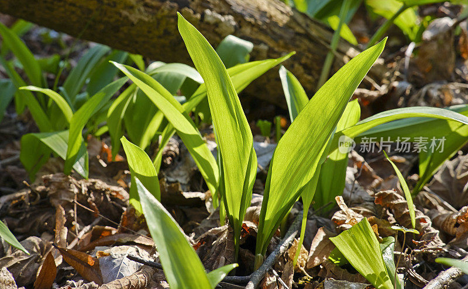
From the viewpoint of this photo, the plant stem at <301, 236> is 0.374 m away.
